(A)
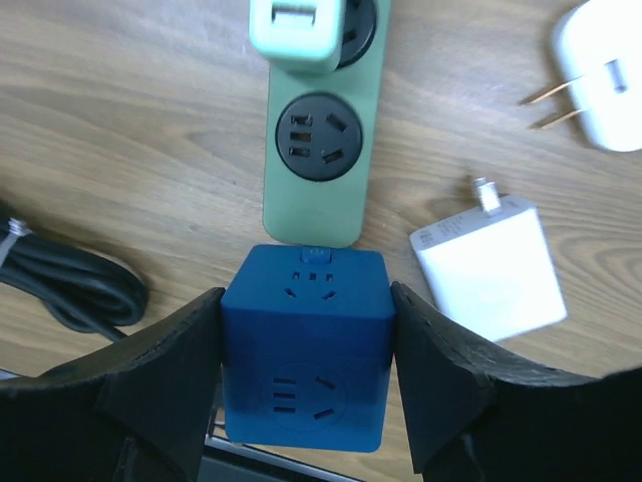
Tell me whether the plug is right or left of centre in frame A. Right
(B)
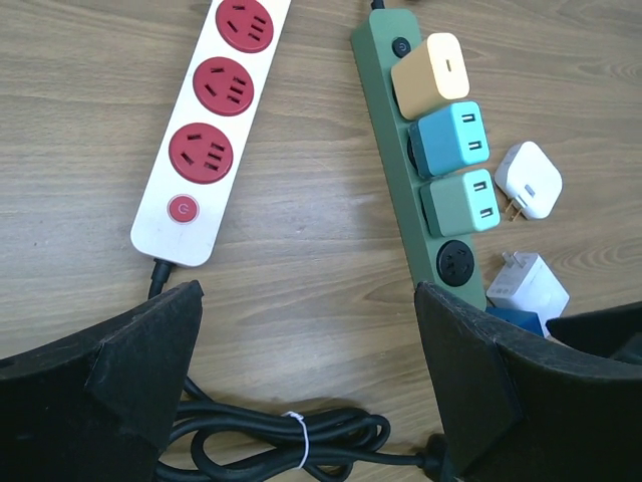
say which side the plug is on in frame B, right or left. Right
